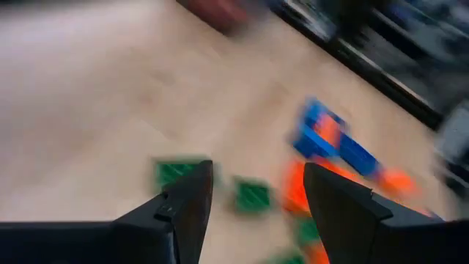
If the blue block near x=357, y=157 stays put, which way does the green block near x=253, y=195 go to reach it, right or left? right
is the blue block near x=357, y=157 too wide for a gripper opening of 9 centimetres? No
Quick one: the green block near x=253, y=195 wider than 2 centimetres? Yes
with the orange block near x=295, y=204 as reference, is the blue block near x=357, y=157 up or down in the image up
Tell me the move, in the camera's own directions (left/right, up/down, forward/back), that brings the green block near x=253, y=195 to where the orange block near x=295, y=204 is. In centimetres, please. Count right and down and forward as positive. (+5.2, +1.6, +1.6)
